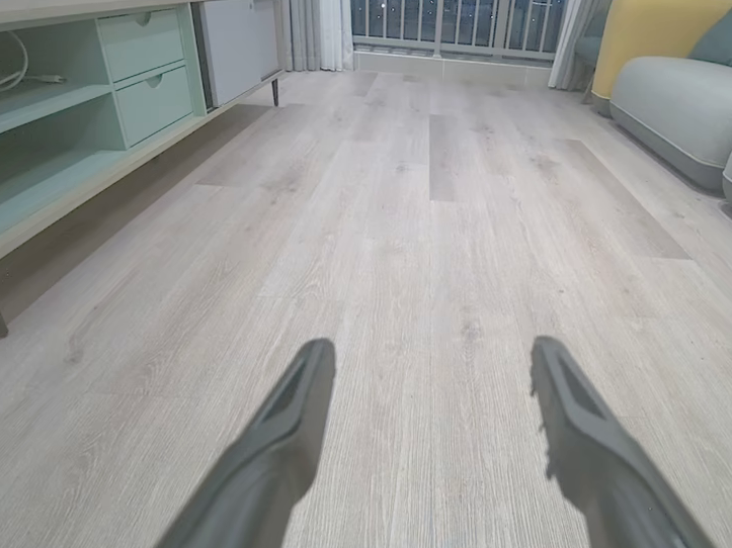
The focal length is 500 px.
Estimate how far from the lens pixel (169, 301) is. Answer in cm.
around 110.9 centimetres
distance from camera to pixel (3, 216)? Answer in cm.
around 101.2 centimetres
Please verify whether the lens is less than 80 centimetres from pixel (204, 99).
no
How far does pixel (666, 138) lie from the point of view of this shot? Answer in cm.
around 194.6 centimetres
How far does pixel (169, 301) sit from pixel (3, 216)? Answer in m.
around 0.320 metres
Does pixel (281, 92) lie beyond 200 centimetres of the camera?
yes
